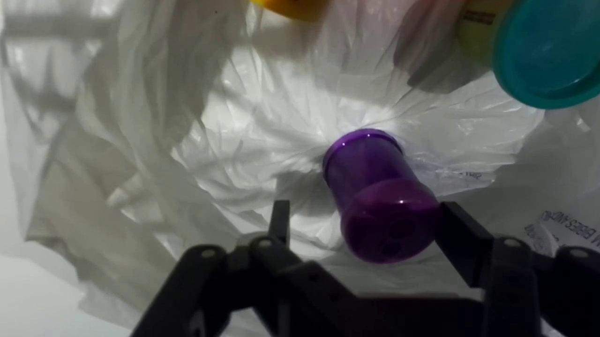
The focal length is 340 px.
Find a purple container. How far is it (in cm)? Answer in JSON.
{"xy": [388, 205], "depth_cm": 14.6}
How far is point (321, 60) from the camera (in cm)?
17.2
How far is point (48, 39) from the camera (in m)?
0.170
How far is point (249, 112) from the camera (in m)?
0.184
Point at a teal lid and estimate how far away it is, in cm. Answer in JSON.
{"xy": [546, 43], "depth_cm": 12.5}
